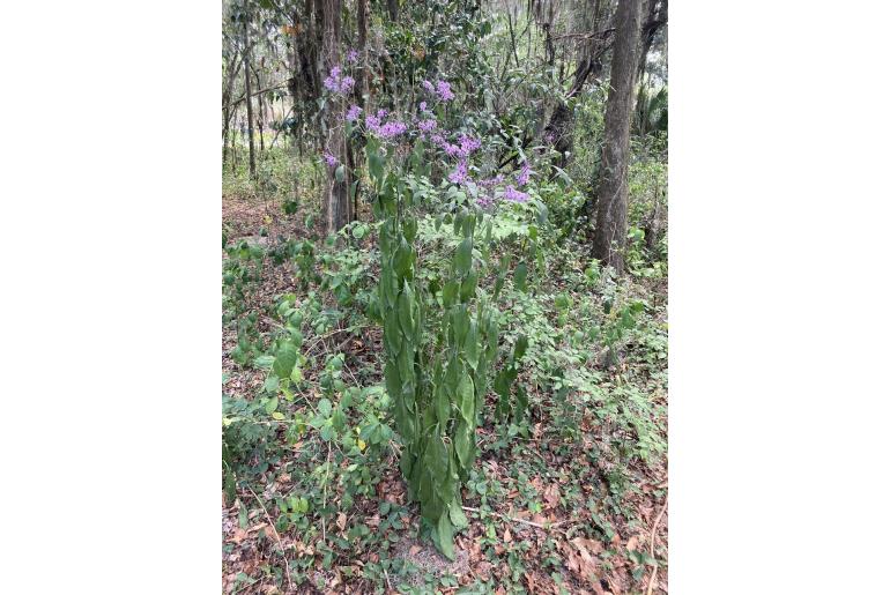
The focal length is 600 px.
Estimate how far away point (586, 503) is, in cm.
236.1
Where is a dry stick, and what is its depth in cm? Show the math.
Position in the image: (514, 519)
Endpoints: (461, 507), (560, 529)
Apparent size = sqrt((560 - 461)**2 + (529 - 507)**2) = 101 px
Physical size ~ 37.9 cm
Distance = focal length * physical size / apparent size = 600 * 37.9 / 101 = 225.1 cm
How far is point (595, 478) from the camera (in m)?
2.442
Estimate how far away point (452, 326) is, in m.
1.816
